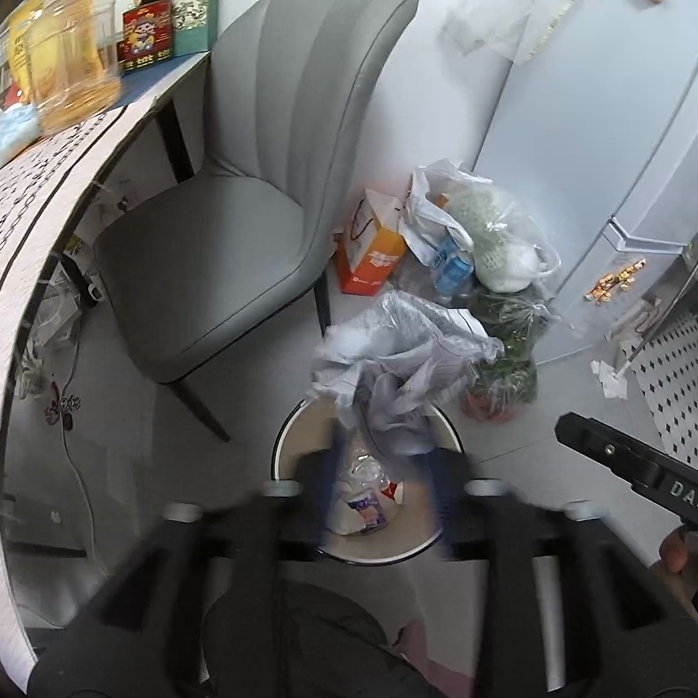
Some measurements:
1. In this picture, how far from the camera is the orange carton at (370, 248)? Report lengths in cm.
86.5 centimeters
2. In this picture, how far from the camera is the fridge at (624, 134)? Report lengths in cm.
40.3 centimeters
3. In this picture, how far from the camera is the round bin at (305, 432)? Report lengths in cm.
42.4 centimeters
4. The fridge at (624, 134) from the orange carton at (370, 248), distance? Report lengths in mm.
691 millimeters
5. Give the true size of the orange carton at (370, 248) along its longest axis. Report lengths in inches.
12.9 inches
